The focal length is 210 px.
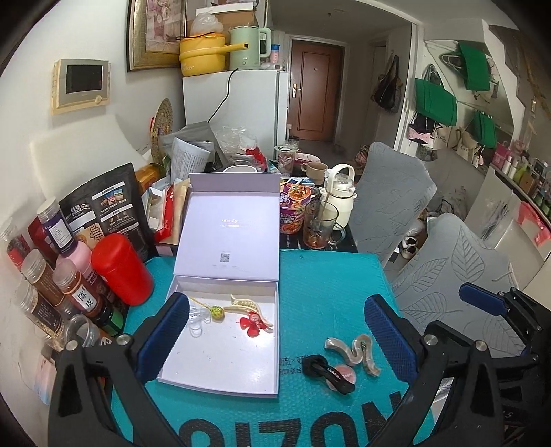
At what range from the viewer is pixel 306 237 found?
1.880 ft

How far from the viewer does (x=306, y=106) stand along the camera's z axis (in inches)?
130.39

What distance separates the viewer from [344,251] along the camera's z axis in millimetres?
573

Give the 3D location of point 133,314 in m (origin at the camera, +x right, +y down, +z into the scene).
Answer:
(-0.325, 0.189, 0.382)

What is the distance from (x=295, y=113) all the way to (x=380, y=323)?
4007mm

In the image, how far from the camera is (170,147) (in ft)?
1.916

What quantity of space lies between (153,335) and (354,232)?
2.916 feet

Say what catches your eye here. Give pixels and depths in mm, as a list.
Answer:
- black clip [331, 373]: 292 mm
- red flower clip [253, 324]: 387 mm
- wavy clip [358, 351]: 319 mm
- teal mat [331, 275]: 483 mm
- white box [220, 347]: 352 mm

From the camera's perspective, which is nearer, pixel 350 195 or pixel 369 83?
pixel 350 195

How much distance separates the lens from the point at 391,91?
148.0 cm

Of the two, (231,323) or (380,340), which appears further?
(231,323)

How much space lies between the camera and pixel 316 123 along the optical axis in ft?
11.612

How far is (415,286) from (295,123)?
12.343 feet

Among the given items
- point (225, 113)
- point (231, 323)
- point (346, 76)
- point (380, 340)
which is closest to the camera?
point (380, 340)

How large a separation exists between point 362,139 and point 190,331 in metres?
3.221

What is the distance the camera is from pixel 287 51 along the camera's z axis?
8.127 feet

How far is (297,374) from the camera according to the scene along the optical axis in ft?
1.047

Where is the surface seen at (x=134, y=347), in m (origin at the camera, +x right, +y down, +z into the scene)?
(-0.055, 0.045, 0.060)
